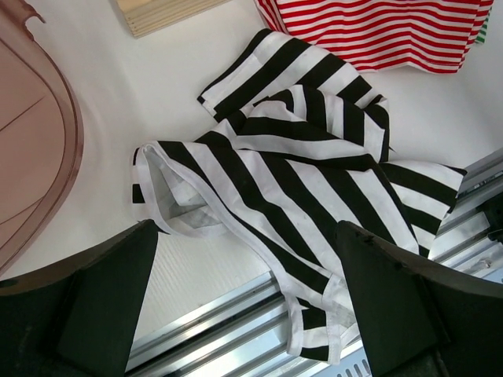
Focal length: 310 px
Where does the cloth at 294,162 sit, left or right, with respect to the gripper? Easy: right.
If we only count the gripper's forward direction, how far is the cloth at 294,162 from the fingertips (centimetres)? The cloth at 294,162: 13.0 cm.
